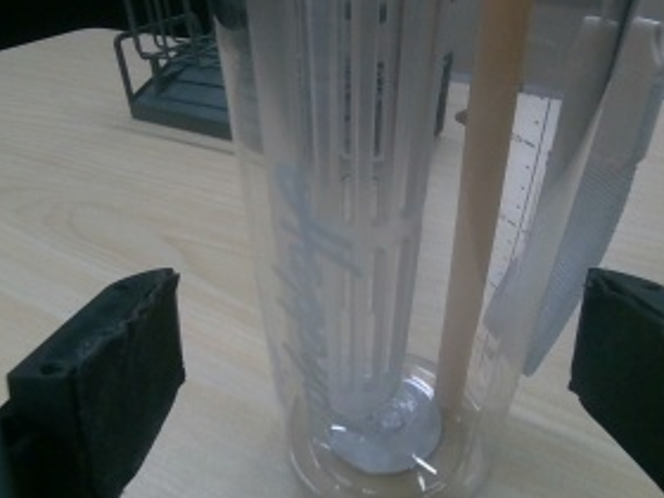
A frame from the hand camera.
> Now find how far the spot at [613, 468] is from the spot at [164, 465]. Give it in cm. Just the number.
14.7
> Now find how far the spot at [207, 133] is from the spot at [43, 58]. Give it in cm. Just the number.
30.1
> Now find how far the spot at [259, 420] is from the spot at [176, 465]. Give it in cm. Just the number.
3.1
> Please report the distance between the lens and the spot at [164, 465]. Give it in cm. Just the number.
16.9
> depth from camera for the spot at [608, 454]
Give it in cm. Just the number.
17.0
